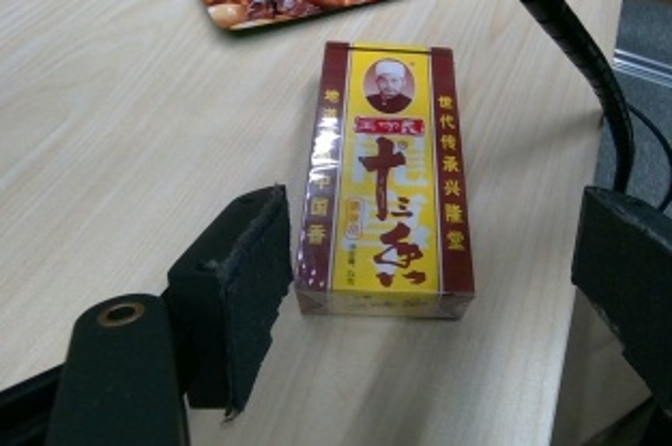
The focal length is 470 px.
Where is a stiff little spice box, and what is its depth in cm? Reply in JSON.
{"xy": [385, 251], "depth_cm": 15.4}
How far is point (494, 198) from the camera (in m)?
0.20
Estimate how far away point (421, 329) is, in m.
0.17
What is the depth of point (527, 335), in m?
0.17
